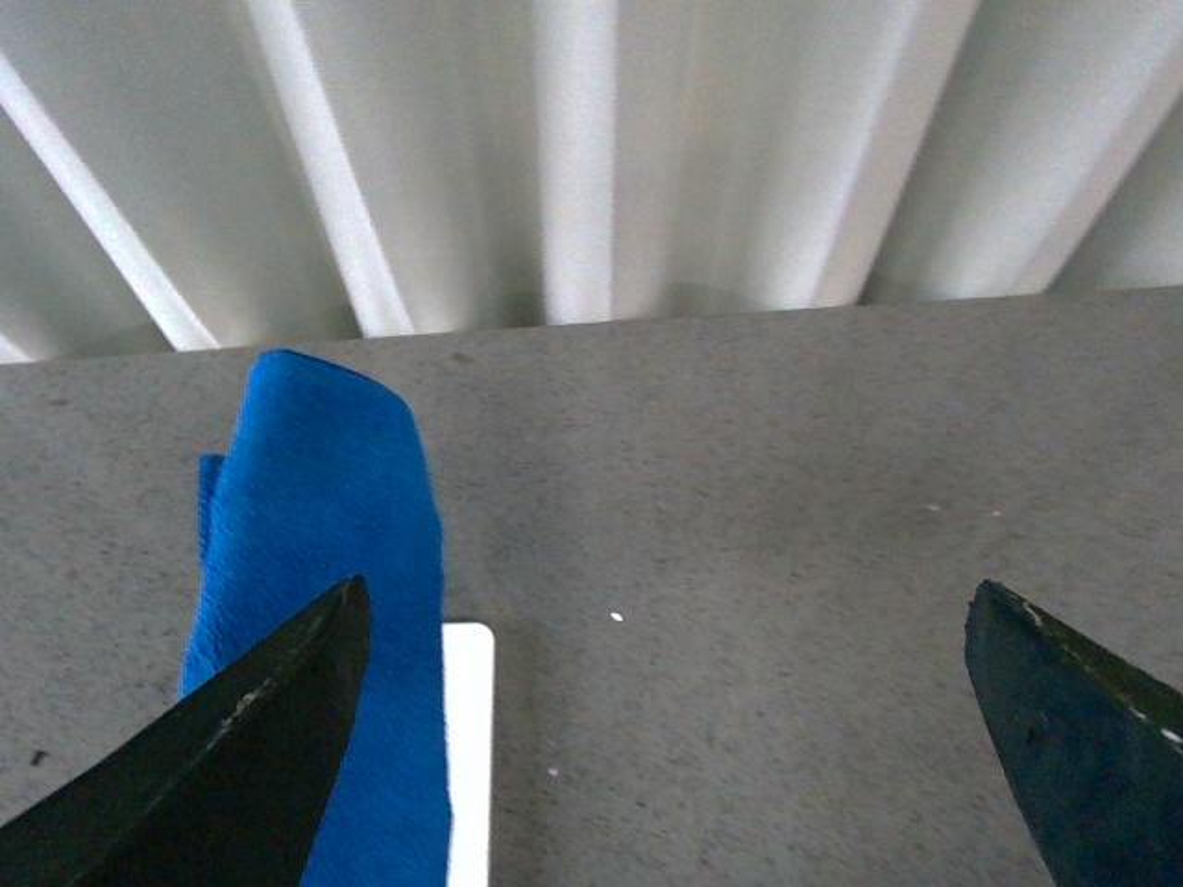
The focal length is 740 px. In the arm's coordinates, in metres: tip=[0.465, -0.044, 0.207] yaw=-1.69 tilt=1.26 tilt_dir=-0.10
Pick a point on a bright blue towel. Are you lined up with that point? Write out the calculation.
Bright blue towel: at (318, 494)
Spot straight below the gripper: below the picture
Error right in the picture: about -0.119 m
Error up in the picture: about 0.128 m
Picture right, in the arm's axes = (cos(yaw), sin(yaw)) = (cos(-1.69), sin(-1.69)) = (-0.119, -0.993)
Picture up, in the arm's axes = (-sin(yaw), cos(yaw)) = (0.993, -0.119)
Move = error right * picture right + error up * picture up = -0.119 * (-0.119, -0.993) + 0.128 * (0.993, -0.119) = (0.141, 0.103) m
New position = tip + move = (0.465, -0.044) + (0.141, 0.103) = (0.606, 0.059) m
Distance to move = sqrt(0.141^2 + 0.103^2) = 0.175 m
Lined up (within 0.02 m)? 0.175 >= 0.02, so no
